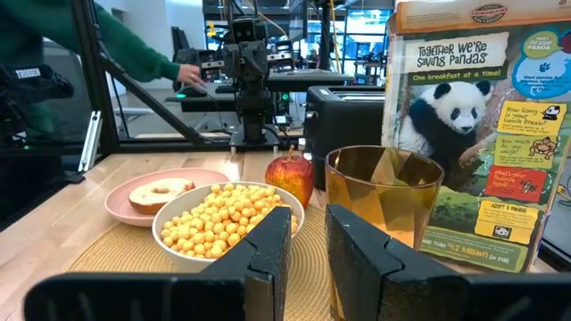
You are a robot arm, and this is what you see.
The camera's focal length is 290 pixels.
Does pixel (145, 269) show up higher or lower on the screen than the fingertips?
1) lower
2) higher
1
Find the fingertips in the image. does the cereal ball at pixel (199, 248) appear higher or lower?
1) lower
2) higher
1
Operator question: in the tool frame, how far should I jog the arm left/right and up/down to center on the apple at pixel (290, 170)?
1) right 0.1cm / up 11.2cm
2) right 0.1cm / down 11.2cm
2
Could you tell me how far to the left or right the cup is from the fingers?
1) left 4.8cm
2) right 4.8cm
2
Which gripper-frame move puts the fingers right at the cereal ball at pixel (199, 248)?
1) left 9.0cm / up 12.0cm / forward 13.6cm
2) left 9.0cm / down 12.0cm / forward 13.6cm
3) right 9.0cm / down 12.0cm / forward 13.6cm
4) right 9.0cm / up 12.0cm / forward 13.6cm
2
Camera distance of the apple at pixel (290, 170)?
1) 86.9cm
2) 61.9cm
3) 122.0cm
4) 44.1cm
4
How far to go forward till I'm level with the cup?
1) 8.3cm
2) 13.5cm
1
